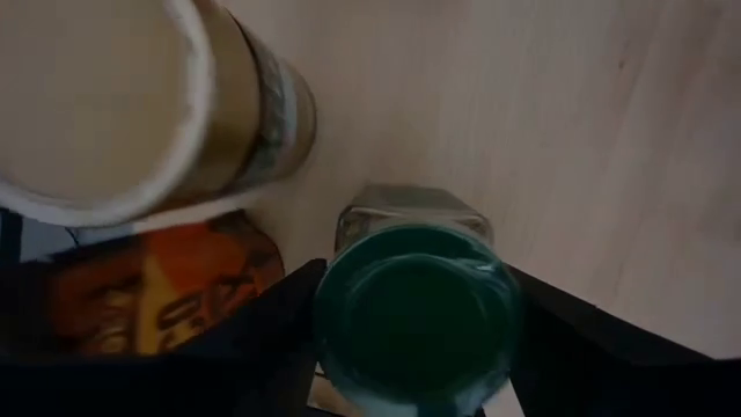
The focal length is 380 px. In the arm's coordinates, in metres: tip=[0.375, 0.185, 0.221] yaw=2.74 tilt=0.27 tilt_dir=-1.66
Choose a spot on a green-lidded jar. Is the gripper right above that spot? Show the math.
Green-lidded jar: at (417, 314)
Spot straight below the gripper: (408, 277)
Error right in the picture ~ 0.002 m
Error up in the picture ~ 0.000 m
Picture right, in the arm's axes = (cos(yaw), sin(yaw)) = (cos(2.74), sin(2.74)) = (-0.920, 0.391)
Picture up, in the arm's axes = (-sin(yaw), cos(yaw)) = (-0.391, -0.920)
Move = error right * picture right + error up * picture up = 0.002 * (-0.920, 0.391) + 0.000 * (-0.391, -0.920) = (-0.002, 0.001) m
New position = tip + move = (0.375, 0.185) + (-0.002, 0.001) = (0.373, 0.186) m
Length of the move = sqrt((-0.002)**2 + 0.001**2) = 0.002 m
Lined up (within 0.02 m)? 0.002 < 0.02, so yes
